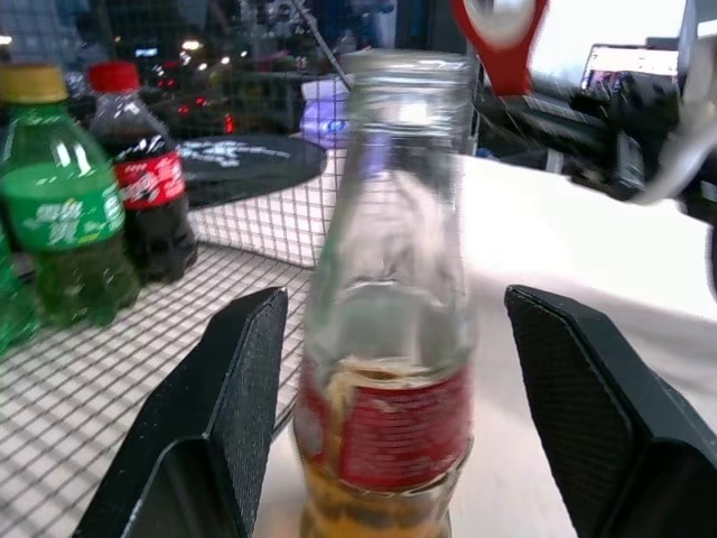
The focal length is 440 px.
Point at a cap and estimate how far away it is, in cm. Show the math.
Location: (26, 83)
Opposite edges: (34, 64), (34, 102)
Span in the image = 102 − 64 = 38 px
Real span ≈ 1.9 cm
Distance from the camera = focal length × real span / span in the image = 440 × 1.9 / 38 = 22.0 cm
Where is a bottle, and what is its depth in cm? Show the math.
Location: (160, 238)
Opposite edges: (109, 62), (177, 279)
Span in the image = √((177 − 109)² + (279 − 62)²) = 227 px
Real span ≈ 15.8 cm
Distance from the camera = focal length × real span / span in the image = 440 × 15.8 / 227 = 30.6 cm
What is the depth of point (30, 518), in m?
0.177
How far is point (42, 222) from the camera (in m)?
0.246
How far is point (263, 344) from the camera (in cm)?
8.4
